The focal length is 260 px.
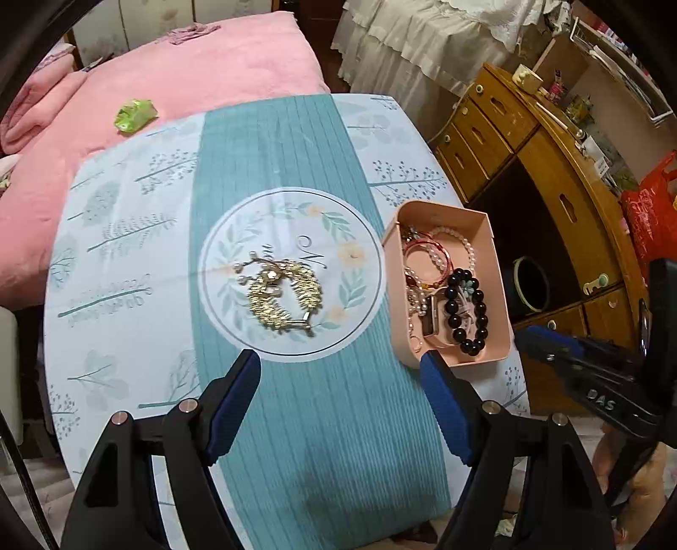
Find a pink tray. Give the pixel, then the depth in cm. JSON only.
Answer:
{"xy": [495, 262], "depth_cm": 26.1}

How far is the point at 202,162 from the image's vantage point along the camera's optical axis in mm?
303

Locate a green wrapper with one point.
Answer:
(136, 115)

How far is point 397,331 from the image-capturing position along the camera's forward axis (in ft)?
0.793

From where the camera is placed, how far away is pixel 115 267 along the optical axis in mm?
239

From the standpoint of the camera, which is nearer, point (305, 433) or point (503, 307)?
point (305, 433)

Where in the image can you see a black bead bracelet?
(466, 311)

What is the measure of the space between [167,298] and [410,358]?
25.6 centimetres

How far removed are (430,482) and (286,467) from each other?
0.157 m

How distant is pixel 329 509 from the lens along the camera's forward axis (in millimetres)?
193

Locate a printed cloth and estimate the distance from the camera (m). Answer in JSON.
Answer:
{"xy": [296, 140], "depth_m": 0.334}

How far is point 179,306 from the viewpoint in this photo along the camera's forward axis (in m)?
0.239

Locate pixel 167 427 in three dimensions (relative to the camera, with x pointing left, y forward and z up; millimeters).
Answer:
(54, 62, -45)

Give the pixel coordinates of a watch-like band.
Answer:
[436,324]

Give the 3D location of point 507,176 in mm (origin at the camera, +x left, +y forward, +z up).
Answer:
(-596, 708, 387)

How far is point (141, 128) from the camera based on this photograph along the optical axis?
1.511 ft

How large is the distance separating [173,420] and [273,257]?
220 mm

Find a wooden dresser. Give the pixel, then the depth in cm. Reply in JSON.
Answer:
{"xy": [499, 127], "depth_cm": 62.6}

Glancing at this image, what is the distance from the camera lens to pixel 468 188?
0.882m

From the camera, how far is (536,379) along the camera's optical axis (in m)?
0.651

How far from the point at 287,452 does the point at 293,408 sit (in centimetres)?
4.6

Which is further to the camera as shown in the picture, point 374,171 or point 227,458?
point 374,171
